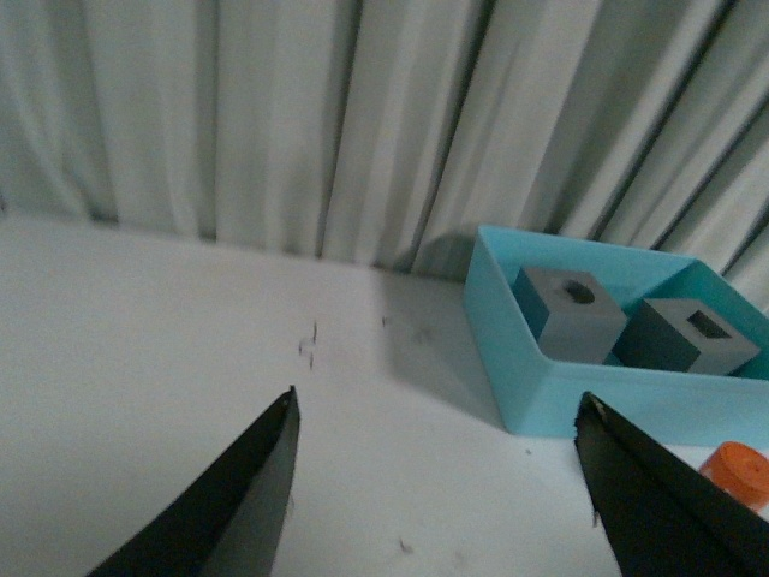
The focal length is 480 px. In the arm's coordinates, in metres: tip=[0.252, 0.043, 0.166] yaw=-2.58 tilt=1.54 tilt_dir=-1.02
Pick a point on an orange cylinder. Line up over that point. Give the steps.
Orange cylinder: pixel (739, 473)
Where the gripper would land: below the image
Gap right in the image ≈ 0.307 m
Gap up in the image ≈ 0.161 m
Image right, in the arm's axes = (cos(yaw), sin(yaw)) = (cos(-2.58), sin(-2.58)) = (-0.846, -0.533)
Image up, in the arm's axes = (-sin(yaw), cos(yaw)) = (0.533, -0.846)
Move = gap right × image right + gap up × image up = 0.307 × (-0.846, -0.533) + 0.161 × (0.533, -0.846) = (-0.174, -0.300) m
Target = tip + move = (0.252, 0.043) + (-0.174, -0.300) = (0.078, -0.257) m
Length of the move = √((-0.174)² + (-0.300)²) = 0.347 m
Already lined up (within 0.02 m)? 0.347 ≥ 0.02, so no
